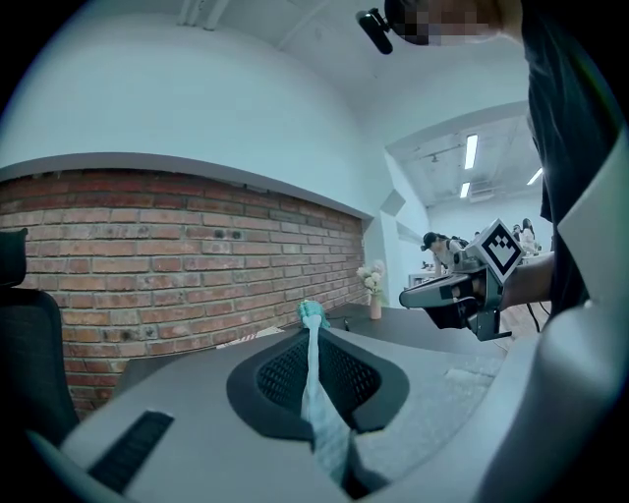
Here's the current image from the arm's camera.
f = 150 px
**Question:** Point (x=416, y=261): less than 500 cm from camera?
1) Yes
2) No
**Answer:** 1

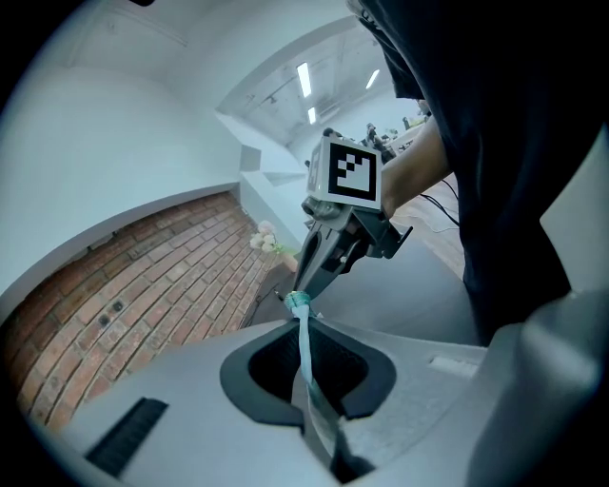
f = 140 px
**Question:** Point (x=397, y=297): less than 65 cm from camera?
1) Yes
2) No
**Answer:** 1

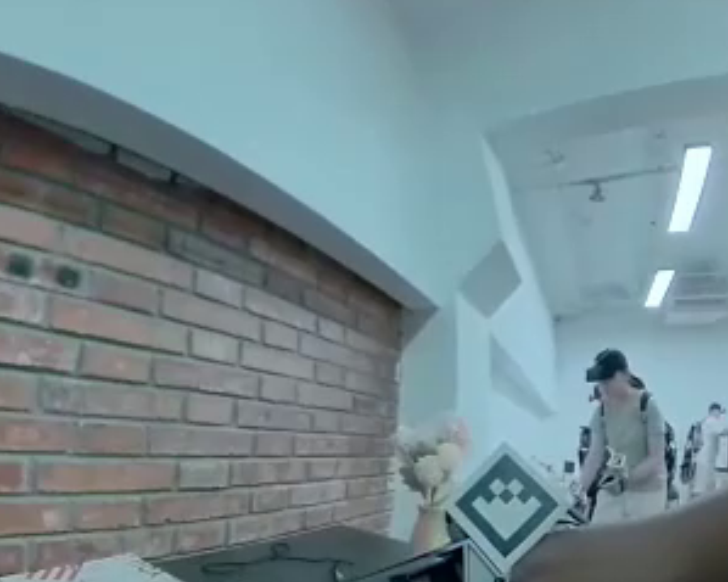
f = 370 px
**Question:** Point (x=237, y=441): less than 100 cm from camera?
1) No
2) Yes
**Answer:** 2

